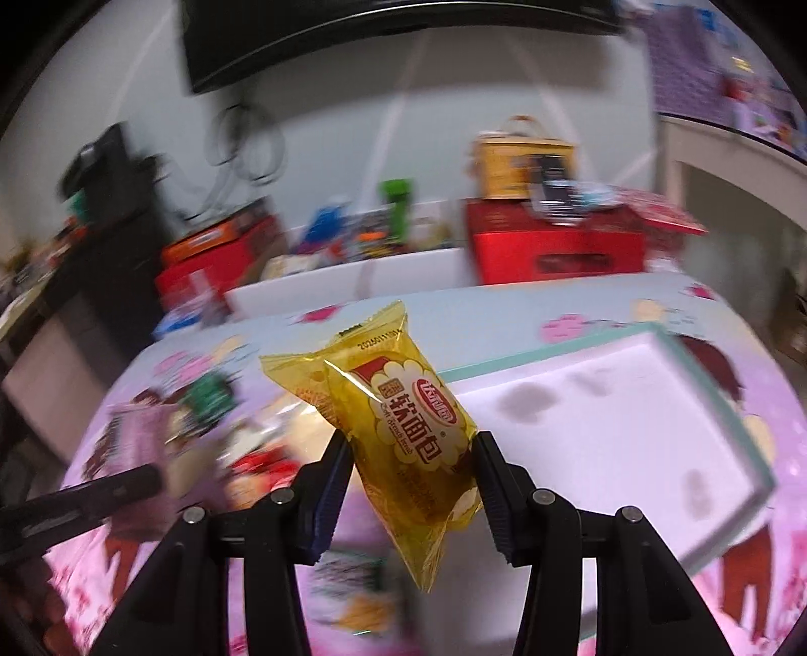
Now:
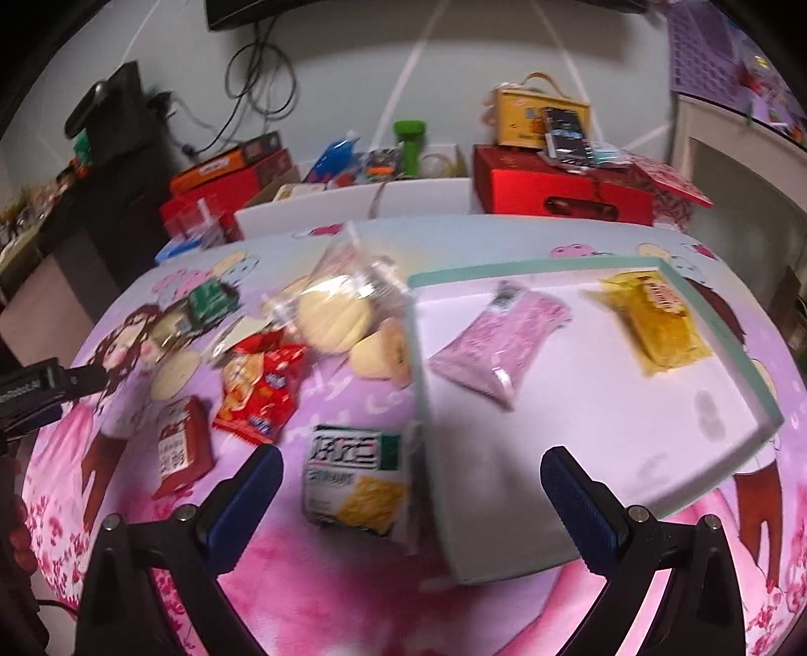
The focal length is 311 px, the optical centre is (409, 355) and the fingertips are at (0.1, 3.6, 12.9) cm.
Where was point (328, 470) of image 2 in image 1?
[328, 588]
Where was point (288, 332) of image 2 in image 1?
[287, 448]
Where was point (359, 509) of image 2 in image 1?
[356, 620]
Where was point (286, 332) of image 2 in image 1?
[284, 449]
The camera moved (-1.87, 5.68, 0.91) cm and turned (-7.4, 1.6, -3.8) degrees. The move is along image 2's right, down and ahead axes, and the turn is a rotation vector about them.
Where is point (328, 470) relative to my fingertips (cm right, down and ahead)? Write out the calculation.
Match in image 1: (328, 588)
Lens distortion: too large to triangulate
Depth by eye ≈ 15.2 cm
Right of the camera ≈ -4.3 cm
Down from the camera ≈ 6.0 cm
From the fingertips = (right, down, depth) − fingertips = (-4.3, 6.0, 15.2) − (0.1, 3.6, 12.9) = (-4.4, 2.4, 2.3) cm
Between the fingers? no
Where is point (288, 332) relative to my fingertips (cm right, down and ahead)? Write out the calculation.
Match in image 1: (287, 448)
Lens distortion: too large to triangulate
Depth by eye ≈ 24.3 cm
Right of the camera ≈ -10.0 cm
Down from the camera ≈ -1.9 cm
From the fingertips = (right, down, depth) − fingertips = (-10.0, -1.9, 24.3) − (0.1, 3.6, 12.9) = (-10.1, -5.5, 11.4) cm
Between the fingers? no
